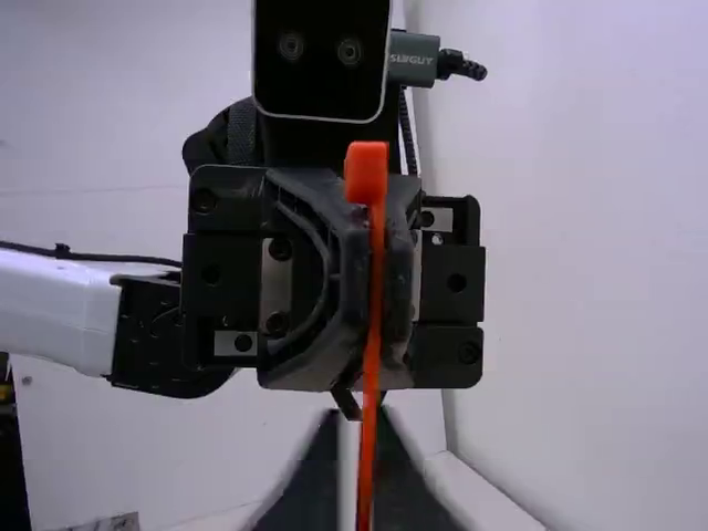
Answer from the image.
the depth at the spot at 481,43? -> Maybe 74.6 centimetres.
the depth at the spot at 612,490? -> Maybe 57.4 centimetres.
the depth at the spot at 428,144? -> Maybe 95.4 centimetres.
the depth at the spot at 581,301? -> Maybe 59.9 centimetres.
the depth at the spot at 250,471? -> Maybe 6.7 centimetres.
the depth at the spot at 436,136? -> Maybe 92.2 centimetres.
